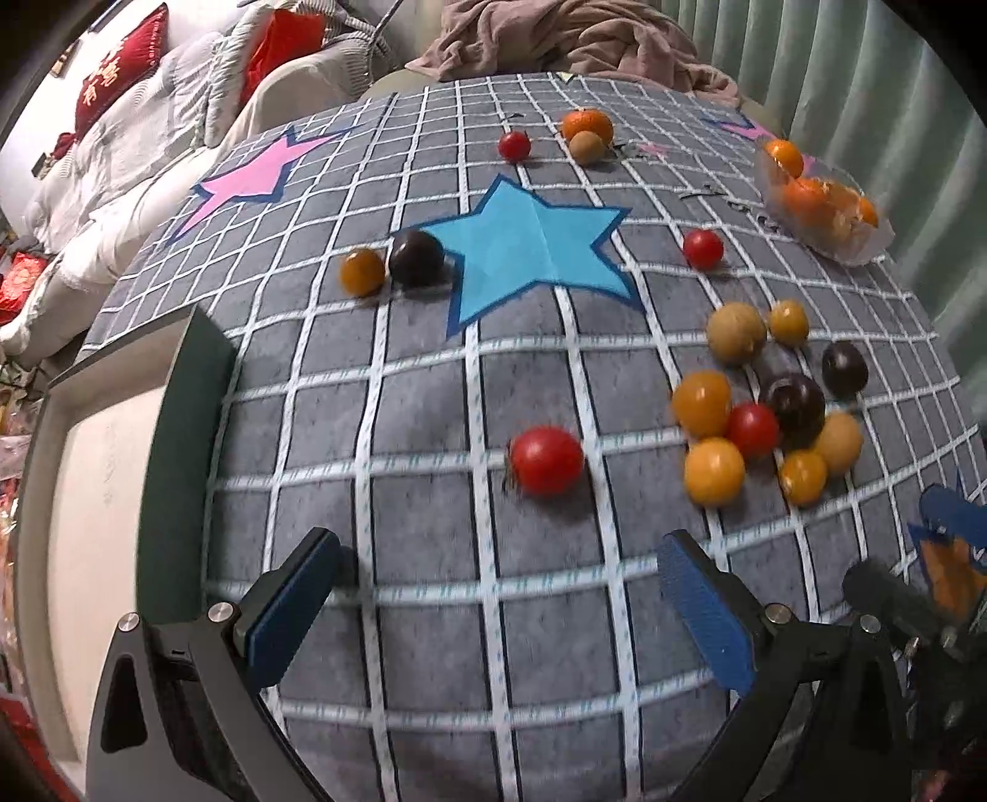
Sorting detections by x descending, would the pink star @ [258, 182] come after or before an object sitting exactly at the image centre?
Options: before | after
-> after
Scanning the photo from right to left, which object comes up first: the pink star or the small red round fruit @ [701, 246]?
Options: the pink star | the small red round fruit
-> the small red round fruit
If the small red round fruit @ [701, 246] slid steadily leftward across the picture while the red cherry tomato @ [546, 455] stayed put, would their side-to-side gap shrink at first?
Options: yes | no
-> yes
If pixel size alone were used to judge real size, would that method underestimate or overestimate the pink star relative to the small red round fruit @ [701, 246]?
Options: underestimate | overestimate
-> underestimate
